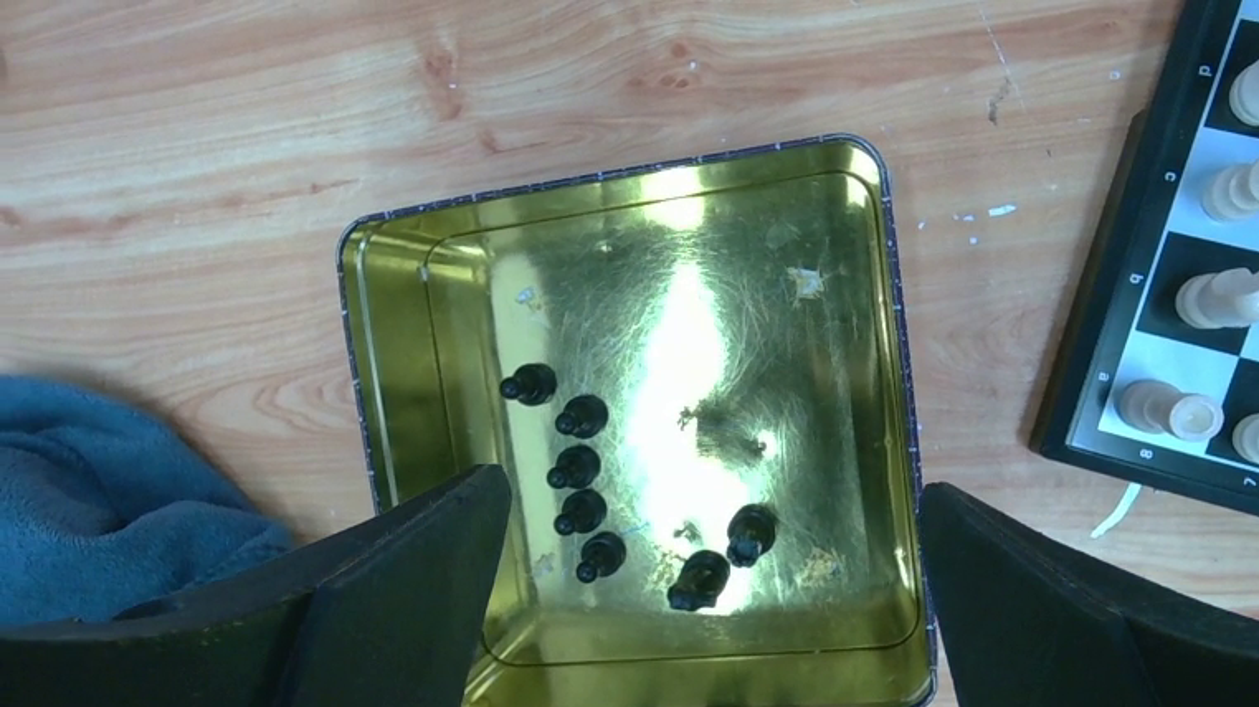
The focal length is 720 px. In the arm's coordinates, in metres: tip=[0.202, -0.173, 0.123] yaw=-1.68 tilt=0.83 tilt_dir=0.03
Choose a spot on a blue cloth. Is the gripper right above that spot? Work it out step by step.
Blue cloth: pixel (142, 496)
Going straight down, the gripper lands at: (759, 439)
Error right in the picture ≈ -0.247 m
Error up in the picture ≈ -0.030 m
Picture right, in the arm's axes = (cos(yaw), sin(yaw)) = (cos(-1.68), sin(-1.68)) = (-0.109, -0.994)
Picture up, in the arm's axes = (-sin(yaw), cos(yaw)) = (0.994, -0.109)
Move = error right × picture right + error up × picture up = -0.247 × (-0.109, -0.994) + (-0.030) × (0.994, -0.109) = (-0.003, 0.249) m
New position = tip + move = (0.202, -0.173) + (-0.003, 0.249) = (0.199, 0.076) m
Length of the move = √((-0.003)² + 0.249²) = 0.249 m
Lined up (within 0.02 m)? 0.249 ≥ 0.02, so no
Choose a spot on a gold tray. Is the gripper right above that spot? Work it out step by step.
Gold tray: pixel (688, 279)
Going straight down, the gripper lands at: (759, 439)
Error right in the picture ≈ -0.026 m
Error up in the picture ≈ 0.056 m
Picture right, in the arm's axes = (cos(yaw), sin(yaw)) = (cos(-1.68), sin(-1.68)) = (-0.109, -0.994)
Picture up, in the arm's axes = (-sin(yaw), cos(yaw)) = (0.994, -0.109)
Move = error right × picture right + error up × picture up = -0.026 × (-0.109, -0.994) + 0.056 × (0.994, -0.109) = (0.058, 0.020) m
New position = tip + move = (0.202, -0.173) + (0.058, 0.020) = (0.260, -0.153) m
Length of the move = √(0.058² + 0.020²) = 0.061 m
Lined up (within 0.02 m)? 0.061 ≥ 0.02, so no
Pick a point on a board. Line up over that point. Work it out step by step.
Board: pixel (1160, 243)
Going straight down, the gripper lands at: (759, 439)
Error right in the picture ≈ 0.124 m
Error up in the picture ≈ 0.066 m
Picture right, in the arm's axes = (cos(yaw), sin(yaw)) = (cos(-1.68), sin(-1.68)) = (-0.109, -0.994)
Picture up, in the arm's axes = (-sin(yaw), cos(yaw)) = (0.994, -0.109)
Move = error right × picture right + error up × picture up = 0.124 × (-0.109, -0.994) + 0.066 × (0.994, -0.109) = (0.052, -0.130) m
New position = tip + move = (0.202, -0.173) + (0.052, -0.130) = (0.254, -0.303) m
Length of the move = √(0.052² + (-0.130)²) = 0.140 m
Lined up before moving (within 0.02 m)? 0.140 ≥ 0.02, so no
